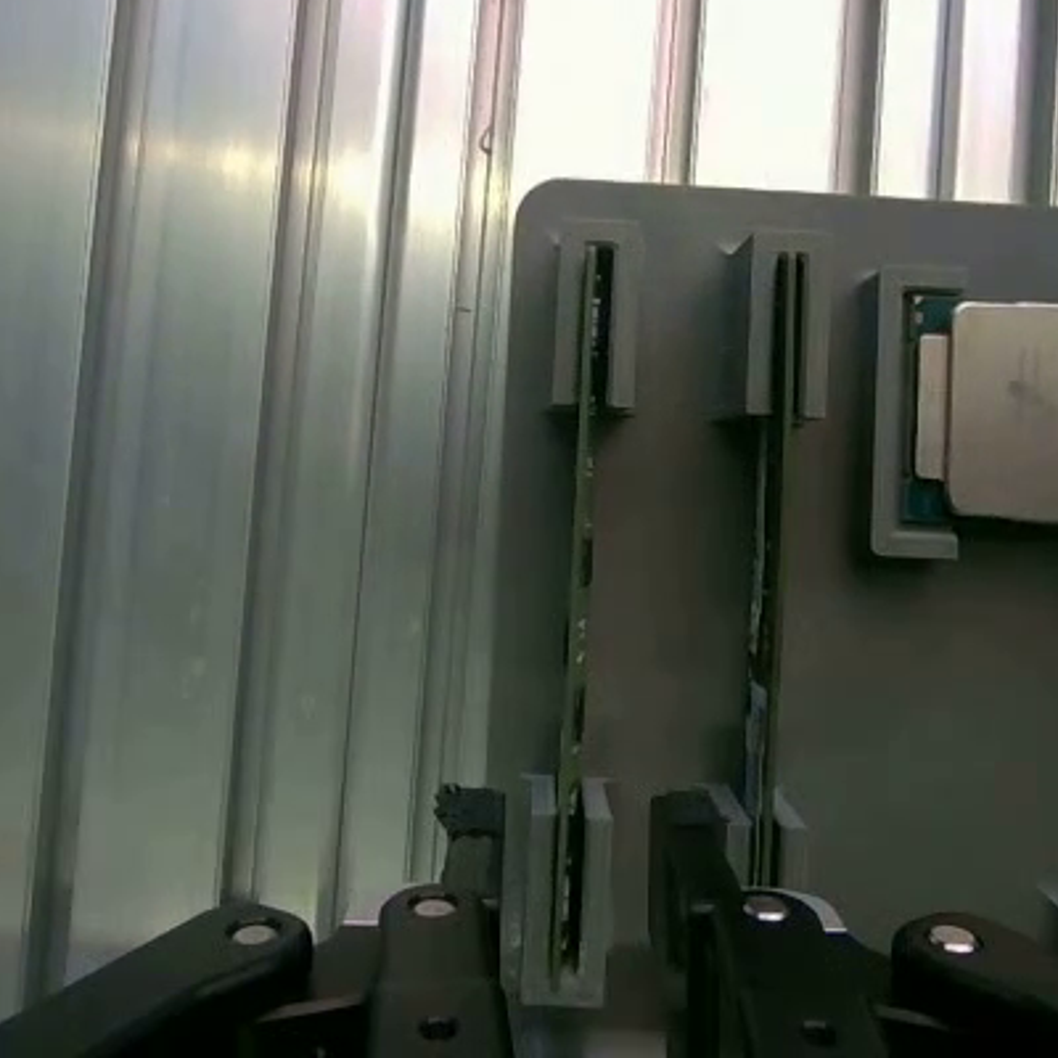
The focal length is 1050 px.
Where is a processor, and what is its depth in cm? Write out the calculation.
Position in the image: (1038, 411)
Opposite edges: (1033, 523), (1042, 304)
Span in the image = √((1042 − 1033)² + (523 − 304)²) = 219 px
Real span ≈ 4.3 cm
Depth = focal length × real span / span in the image = 1050 × 4.3 / 219 = 20.6 cm
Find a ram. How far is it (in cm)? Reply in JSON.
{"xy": [585, 556], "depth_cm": 20.3}
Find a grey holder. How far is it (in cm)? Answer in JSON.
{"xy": [956, 689], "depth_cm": 21.4}
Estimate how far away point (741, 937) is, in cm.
9.5
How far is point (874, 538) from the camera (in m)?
0.205
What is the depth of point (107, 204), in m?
0.223
